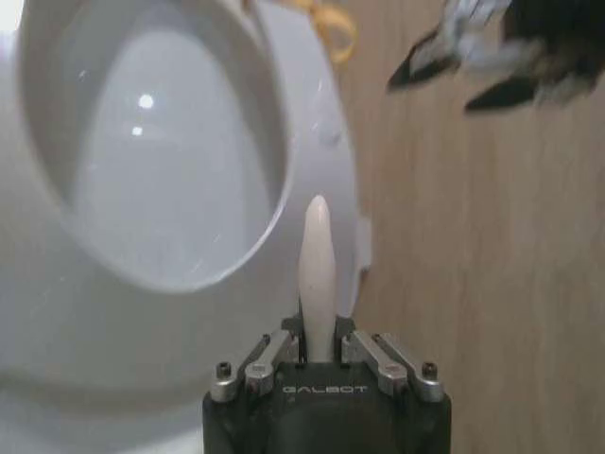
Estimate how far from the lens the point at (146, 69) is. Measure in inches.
Depth: 12.4in.
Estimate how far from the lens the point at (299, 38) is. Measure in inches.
Depth: 13.4in.
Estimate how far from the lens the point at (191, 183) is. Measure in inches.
Depth: 12.8in.
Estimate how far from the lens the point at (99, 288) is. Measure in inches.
Depth: 8.3in.
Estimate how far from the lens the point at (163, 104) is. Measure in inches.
Depth: 12.5in.
